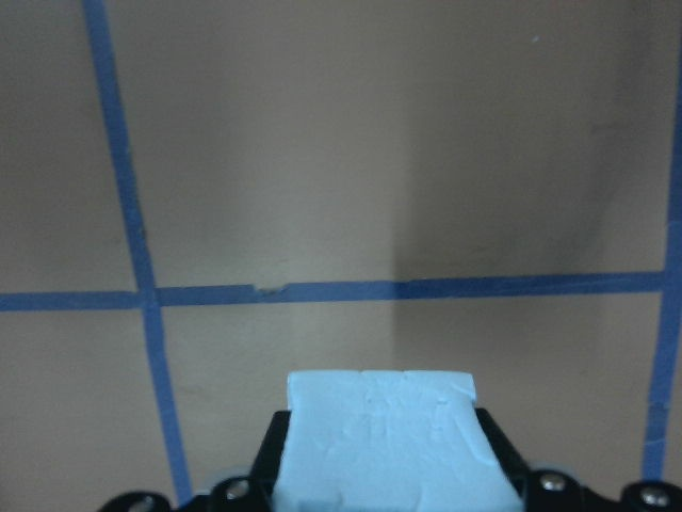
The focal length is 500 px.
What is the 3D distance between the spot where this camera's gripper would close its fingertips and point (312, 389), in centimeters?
2.7

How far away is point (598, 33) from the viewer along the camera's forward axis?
19.4cm

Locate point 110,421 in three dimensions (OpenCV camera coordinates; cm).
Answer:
(-12.7, 9.0, 27.0)

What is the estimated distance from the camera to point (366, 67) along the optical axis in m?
0.207

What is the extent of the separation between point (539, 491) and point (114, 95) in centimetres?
22.1

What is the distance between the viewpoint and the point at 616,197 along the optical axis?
0.211 meters

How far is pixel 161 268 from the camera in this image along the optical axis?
9.49 inches

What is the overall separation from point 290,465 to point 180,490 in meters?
0.189

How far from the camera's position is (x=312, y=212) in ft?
0.741

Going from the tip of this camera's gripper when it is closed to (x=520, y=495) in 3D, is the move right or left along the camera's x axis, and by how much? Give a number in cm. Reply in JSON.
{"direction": "right", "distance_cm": 2.8}

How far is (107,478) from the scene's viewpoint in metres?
0.281

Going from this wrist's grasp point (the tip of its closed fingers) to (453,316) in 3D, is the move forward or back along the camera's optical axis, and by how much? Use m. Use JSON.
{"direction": "forward", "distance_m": 0.073}

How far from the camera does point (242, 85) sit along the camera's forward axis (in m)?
0.214

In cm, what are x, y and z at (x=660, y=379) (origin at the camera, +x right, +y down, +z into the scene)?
(14.9, 5.8, 23.2)

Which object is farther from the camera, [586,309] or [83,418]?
[83,418]

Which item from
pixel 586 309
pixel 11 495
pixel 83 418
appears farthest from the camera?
pixel 11 495

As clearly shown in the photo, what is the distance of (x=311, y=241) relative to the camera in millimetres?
230

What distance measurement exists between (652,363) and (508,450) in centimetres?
14.6

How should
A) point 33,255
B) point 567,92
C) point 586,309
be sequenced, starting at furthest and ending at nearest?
point 33,255
point 586,309
point 567,92

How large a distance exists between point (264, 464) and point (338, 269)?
0.120 meters

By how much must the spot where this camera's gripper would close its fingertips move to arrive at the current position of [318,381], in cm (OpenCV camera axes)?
(-2.0, -1.7, 0.0)

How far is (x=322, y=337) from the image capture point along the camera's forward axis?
243 mm

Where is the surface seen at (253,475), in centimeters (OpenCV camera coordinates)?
(-2.1, 5.1, 11.6)

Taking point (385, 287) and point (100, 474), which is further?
point (100, 474)

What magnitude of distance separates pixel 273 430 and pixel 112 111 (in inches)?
6.45

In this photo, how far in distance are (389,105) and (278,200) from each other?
0.064 m
